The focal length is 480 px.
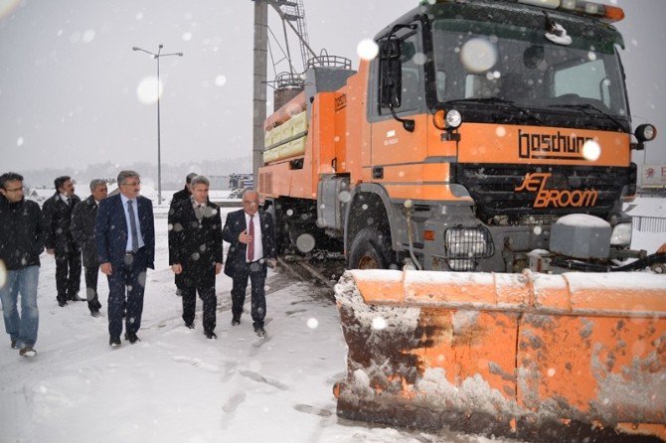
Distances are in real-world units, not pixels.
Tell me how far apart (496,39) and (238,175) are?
5370cm

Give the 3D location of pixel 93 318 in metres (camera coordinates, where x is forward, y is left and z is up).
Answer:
(5.91, 2.97, -1.20)

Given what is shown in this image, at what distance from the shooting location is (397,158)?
4.45 meters

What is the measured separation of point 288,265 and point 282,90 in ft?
35.1

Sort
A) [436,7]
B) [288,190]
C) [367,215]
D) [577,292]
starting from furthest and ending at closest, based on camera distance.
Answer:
[288,190], [367,215], [436,7], [577,292]

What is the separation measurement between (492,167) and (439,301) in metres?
1.64

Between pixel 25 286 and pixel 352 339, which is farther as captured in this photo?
pixel 25 286

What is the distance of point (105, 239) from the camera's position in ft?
16.1

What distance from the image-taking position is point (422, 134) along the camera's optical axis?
4008 mm

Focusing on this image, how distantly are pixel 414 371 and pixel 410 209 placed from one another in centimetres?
168

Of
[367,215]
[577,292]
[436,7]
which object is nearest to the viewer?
[577,292]

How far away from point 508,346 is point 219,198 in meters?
39.7

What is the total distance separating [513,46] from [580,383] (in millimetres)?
2914

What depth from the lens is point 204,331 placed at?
512cm

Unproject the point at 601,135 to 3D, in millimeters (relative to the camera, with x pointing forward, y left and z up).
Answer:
(4219, -2385, 763)

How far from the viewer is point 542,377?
2779 millimetres

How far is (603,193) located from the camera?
426 centimetres

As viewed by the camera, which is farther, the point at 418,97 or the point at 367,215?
the point at 367,215

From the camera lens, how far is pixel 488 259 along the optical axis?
151 inches

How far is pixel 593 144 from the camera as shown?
13.7 feet

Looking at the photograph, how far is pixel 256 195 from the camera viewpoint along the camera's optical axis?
534cm

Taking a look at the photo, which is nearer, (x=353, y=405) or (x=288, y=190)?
(x=353, y=405)

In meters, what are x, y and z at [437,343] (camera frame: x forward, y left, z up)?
(2.88, -0.63, -0.74)
